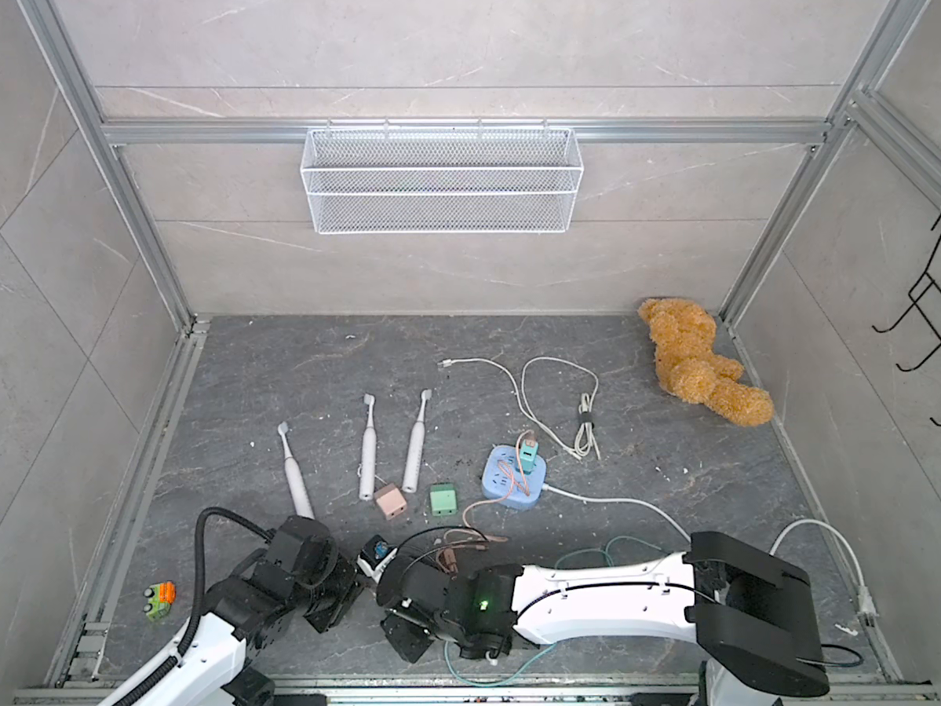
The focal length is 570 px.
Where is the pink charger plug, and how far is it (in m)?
(392, 502), 0.938 m
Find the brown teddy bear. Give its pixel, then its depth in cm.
(683, 334), 108.4 cm
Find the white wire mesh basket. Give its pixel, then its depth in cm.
(355, 171), 87.4 cm
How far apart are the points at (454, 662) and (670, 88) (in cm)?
92.0
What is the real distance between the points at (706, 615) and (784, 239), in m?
0.905
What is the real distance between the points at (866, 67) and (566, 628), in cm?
92.3
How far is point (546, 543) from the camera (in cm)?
92.1
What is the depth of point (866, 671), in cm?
80.3
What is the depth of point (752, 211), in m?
1.075
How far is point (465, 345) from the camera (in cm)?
118.9
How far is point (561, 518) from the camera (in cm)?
94.4
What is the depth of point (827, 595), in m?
0.868
